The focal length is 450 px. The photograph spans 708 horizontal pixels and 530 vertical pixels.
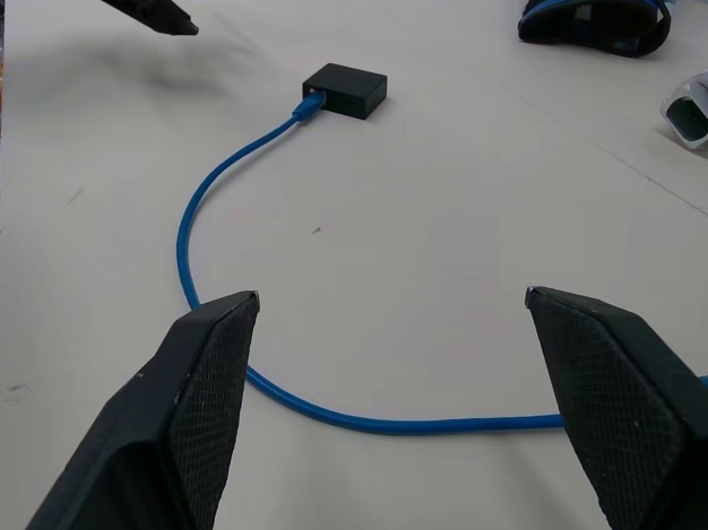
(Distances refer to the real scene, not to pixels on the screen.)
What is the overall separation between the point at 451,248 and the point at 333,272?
6.6 cm

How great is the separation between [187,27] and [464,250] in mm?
292

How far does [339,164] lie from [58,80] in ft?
0.83

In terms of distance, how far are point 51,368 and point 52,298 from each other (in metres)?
0.04

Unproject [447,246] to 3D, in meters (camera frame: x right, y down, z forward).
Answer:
(0.049, -0.010, 0.237)

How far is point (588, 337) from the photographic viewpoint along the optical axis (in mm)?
78

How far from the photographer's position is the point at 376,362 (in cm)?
18.1

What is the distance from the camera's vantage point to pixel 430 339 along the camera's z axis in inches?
7.48

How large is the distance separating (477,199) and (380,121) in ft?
0.34

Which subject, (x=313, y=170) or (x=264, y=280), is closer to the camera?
(x=264, y=280)

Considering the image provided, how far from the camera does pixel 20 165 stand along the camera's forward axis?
277 millimetres

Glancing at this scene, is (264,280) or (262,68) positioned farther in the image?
(262,68)

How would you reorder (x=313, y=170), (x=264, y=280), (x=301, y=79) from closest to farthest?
(x=264, y=280) < (x=313, y=170) < (x=301, y=79)

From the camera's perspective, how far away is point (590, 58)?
16.38 inches

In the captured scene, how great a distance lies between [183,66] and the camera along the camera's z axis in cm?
37.2

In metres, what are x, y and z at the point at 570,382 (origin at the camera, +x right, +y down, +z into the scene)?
(0.041, 0.022, 0.084)

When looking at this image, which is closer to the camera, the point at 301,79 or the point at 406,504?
the point at 406,504

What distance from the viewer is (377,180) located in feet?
0.91

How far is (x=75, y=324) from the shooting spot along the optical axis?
19.3 cm

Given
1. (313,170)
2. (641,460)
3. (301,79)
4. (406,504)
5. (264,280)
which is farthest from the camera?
(301,79)

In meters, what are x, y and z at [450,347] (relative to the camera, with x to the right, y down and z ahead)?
(0.040, 0.035, 0.187)

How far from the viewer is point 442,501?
0.471 ft

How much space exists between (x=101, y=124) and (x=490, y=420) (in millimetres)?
316
